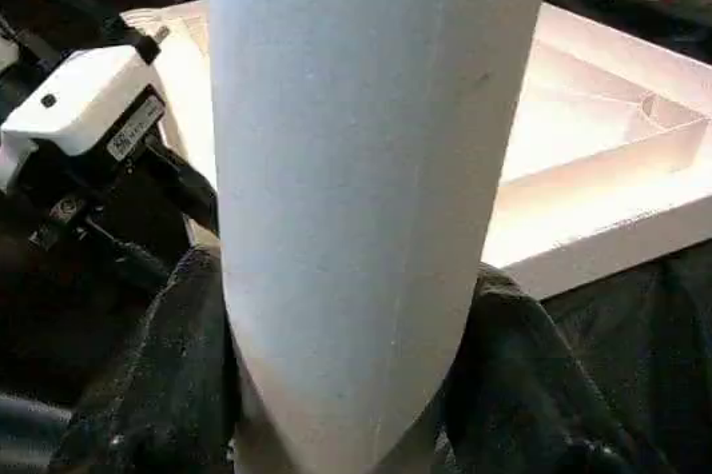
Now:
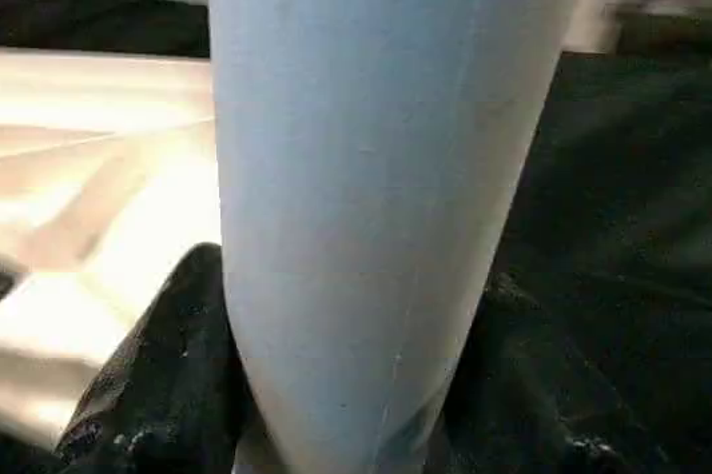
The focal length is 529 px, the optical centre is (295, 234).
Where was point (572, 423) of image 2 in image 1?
on the gripper
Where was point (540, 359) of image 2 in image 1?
on the gripper
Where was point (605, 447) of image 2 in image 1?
on the gripper
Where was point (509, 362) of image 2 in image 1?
on the gripper
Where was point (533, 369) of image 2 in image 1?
on the gripper
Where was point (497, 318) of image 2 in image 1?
on the gripper
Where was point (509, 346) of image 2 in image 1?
on the gripper
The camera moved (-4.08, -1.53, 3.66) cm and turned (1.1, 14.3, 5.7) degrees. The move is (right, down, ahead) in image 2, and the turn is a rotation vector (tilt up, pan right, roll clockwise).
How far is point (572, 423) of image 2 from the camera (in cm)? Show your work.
Same point in image 1: it moves with the camera, so can't triangulate
Depth ≈ 5.6 cm
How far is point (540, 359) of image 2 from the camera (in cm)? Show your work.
Same point in image 1: it moves with the camera, so can't triangulate
Depth ≈ 6.4 cm
